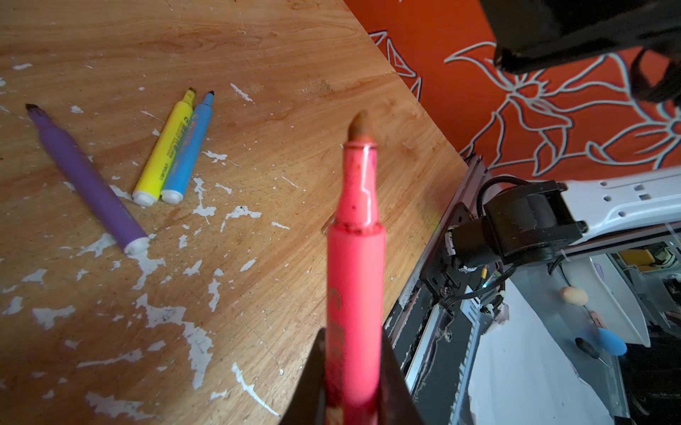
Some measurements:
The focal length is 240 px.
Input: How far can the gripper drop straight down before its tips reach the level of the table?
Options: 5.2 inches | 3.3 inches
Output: 5.2 inches
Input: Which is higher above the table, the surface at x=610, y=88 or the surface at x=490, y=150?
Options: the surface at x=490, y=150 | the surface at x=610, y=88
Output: the surface at x=610, y=88
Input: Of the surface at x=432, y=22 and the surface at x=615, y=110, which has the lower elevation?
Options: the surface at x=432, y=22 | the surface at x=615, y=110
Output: the surface at x=432, y=22
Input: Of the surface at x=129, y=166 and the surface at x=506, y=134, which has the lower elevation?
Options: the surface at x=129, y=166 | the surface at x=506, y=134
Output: the surface at x=129, y=166
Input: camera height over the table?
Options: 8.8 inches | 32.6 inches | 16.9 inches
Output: 8.8 inches
